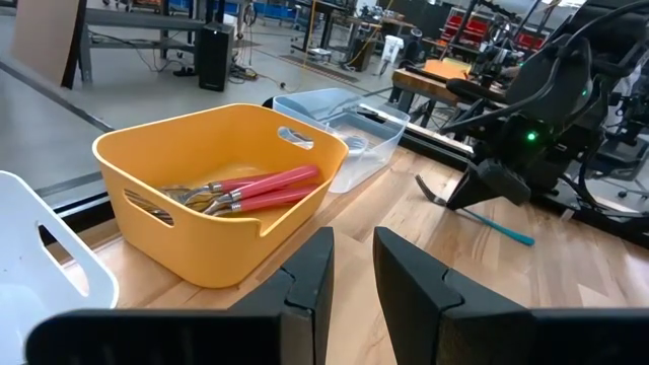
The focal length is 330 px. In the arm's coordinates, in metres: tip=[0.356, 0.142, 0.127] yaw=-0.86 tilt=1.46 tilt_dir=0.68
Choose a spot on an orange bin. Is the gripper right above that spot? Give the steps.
Orange bin: at (194, 157)
Going straight down, the gripper lands: below the picture
Offset right in the picture ≈ -0.126 m
Offset up in the picture ≈ 0.222 m
Picture right, in the arm's axes = (cos(yaw), sin(yaw)) = (cos(-0.86), sin(-0.86)) = (0.652, -0.758)
Picture up, in the arm's axes = (-sin(yaw), cos(yaw)) = (0.758, 0.652)
Move = offset right × picture right + offset up × picture up = -0.126 × (0.652, -0.758) + 0.222 × (0.758, 0.652) = (0.086, 0.240) m
Goal = tip + move = (0.356, 0.142) + (0.086, 0.240) = (0.442, 0.382) m
Length of the move = √(0.086² + 0.240²) = 0.255 m
Lined up (within 0.02 m)? 0.255 ≥ 0.02, so no
